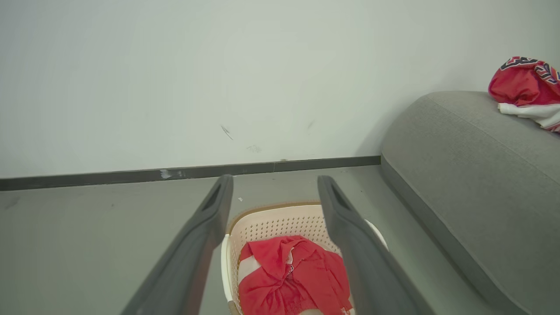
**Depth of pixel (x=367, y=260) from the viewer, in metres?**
0.064 metres

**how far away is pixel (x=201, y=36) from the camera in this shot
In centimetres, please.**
46.4 centimetres

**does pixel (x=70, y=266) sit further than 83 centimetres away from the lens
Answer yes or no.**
no

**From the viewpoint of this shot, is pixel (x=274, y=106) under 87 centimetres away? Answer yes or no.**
yes

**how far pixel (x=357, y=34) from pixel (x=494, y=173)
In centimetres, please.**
42.1 centimetres

